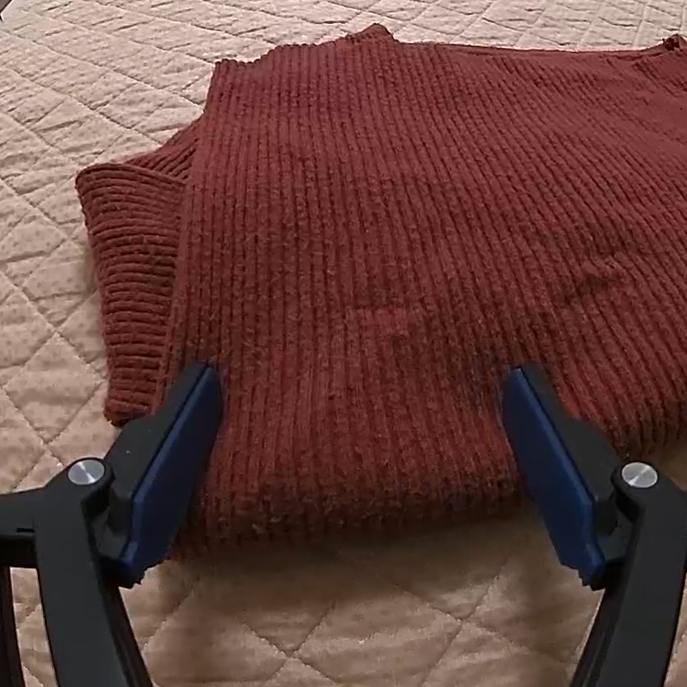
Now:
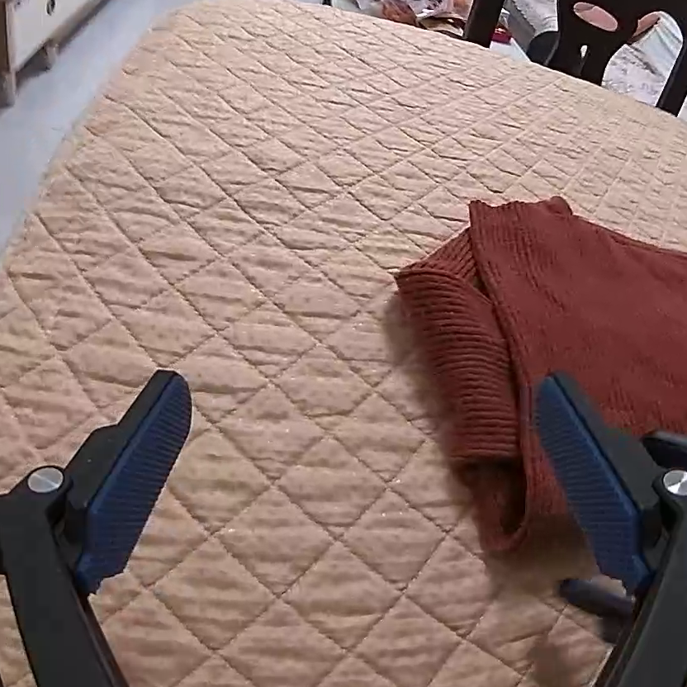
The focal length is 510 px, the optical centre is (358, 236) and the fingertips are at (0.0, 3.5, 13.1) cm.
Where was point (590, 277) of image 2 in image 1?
[402, 114]
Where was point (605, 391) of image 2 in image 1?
[374, 281]
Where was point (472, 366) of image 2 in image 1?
[118, 279]
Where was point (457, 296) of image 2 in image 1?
[117, 191]
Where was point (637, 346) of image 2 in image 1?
[471, 194]
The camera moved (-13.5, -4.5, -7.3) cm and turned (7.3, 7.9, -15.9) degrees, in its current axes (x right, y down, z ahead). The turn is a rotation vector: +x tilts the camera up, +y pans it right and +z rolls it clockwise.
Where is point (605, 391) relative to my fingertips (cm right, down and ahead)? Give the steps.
Match in image 1: (374, 281)
Lens distortion: too large to triangulate
Depth ≈ 21.0 cm
Right of the camera ≈ 11.5 cm
Down from the camera ≈ 7.2 cm
Offset = (right, down, depth) - fingertips = (11.5, 7.2, 21.0) - (0.0, 3.5, 13.1) = (11.5, 3.7, 7.9) cm
If I closed now, would that point be between the fingertips? no
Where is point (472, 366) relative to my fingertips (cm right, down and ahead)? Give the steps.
Match in image 1: (118, 279)
Lens distortion: large, but it has little effect on this depth
Without the rotation = (118, 279) rotated by (-7.3, -7.9, 15.9) degrees = (11, 266)
Disparity in x = 11 - 472 = -461 px
Pixels from centre = 11 - 358 = -347 px
Depth = (focal length * move right - pixels from centre * move ahead) / disparity = (510 * (-13.5) - (-347) * (-7.3)) / (-461) = (-6885 - 2533.1) / (-461) = -9418.1 / (-461) = 20.4 cm
Right of the camera ≈ 4.8 cm
Down from the camera ≈ 5.4 cm
Offset = (right, down, depth) - fingertips = (4.8, 5.4, 20.4) - (0.0, 3.5, 13.1) = (4.8, 1.9, 7.3) cm
If I closed now, would that point be between the fingertips? no
